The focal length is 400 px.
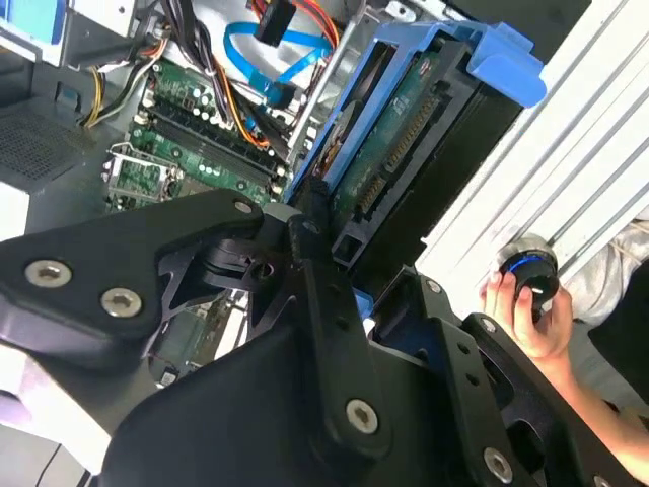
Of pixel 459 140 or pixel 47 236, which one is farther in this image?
pixel 459 140

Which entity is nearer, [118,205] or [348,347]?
[348,347]

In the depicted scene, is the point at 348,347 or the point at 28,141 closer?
the point at 348,347

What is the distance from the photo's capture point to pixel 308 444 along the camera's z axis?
0.063m

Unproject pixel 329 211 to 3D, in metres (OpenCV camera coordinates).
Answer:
(0.002, -0.011, 0.144)

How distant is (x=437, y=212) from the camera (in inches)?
4.75

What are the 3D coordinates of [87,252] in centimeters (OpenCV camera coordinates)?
(-4.3, 0.2, 7.3)

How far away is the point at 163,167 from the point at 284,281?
37.5 centimetres

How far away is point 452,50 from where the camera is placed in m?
0.108

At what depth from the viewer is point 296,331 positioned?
0.082m

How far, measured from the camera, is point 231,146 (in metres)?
0.411

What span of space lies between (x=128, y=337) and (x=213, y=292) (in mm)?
47

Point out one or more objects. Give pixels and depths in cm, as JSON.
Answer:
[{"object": "disk", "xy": [406, 153], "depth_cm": 11.4}]

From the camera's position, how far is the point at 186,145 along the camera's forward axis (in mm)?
412

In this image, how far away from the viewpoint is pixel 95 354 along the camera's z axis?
6.2 centimetres

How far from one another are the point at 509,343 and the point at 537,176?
0.380 meters

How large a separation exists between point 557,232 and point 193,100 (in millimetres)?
427

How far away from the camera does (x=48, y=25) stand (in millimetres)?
229
